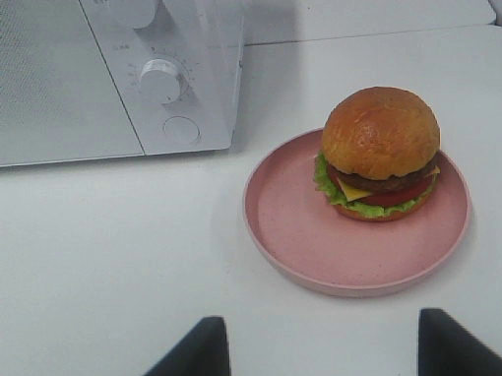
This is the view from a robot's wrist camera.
I'm trying to figure out which is smaller in real life, the dial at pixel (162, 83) or the burger. Which is it? Format: JSON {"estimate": "dial"}
Given the location of the dial at pixel (162, 83), what camera-frame translation (left/right, up/down, forward/back) would bring the pink plate at pixel (336, 255) to it? (in cm) Count right and up and forward as positive. Format: JSON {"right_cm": -15.6, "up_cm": 15.5, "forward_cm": 0.5}
in this photo, which way does the burger have to slide to end up at the dial: right or left? Format: JSON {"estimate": "left"}
In the image, is the pink plate at pixel (336, 255) up or down from the burger? Format: JSON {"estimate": "down"}
